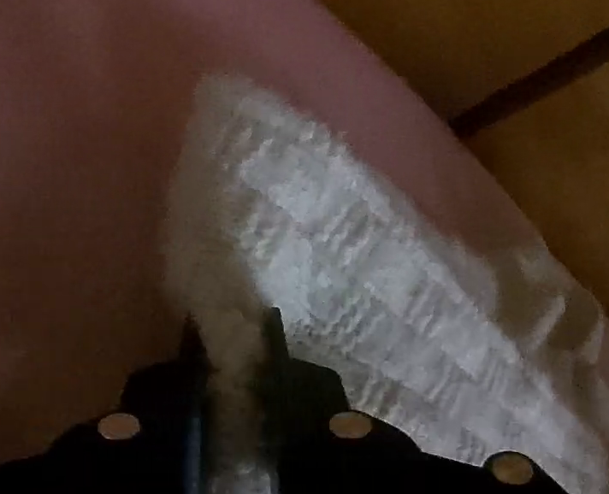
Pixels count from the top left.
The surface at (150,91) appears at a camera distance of 0.174 m.
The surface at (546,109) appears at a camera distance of 0.350 m.
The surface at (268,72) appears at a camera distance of 0.229 m.
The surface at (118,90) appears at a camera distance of 0.164 m.
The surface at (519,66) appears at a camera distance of 0.322 m.
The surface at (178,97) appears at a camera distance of 0.182 m.
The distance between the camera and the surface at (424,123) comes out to 0.324 m.
